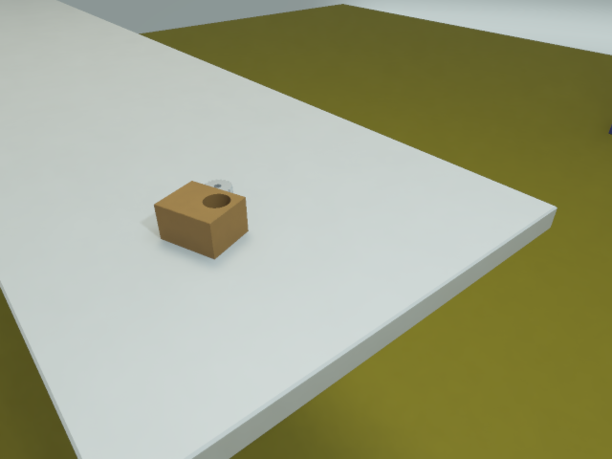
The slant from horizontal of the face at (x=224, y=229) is 90 deg.
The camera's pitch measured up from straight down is 56 deg.
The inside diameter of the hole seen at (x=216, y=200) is 0.027 meters.
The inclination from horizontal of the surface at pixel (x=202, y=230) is 90 deg.
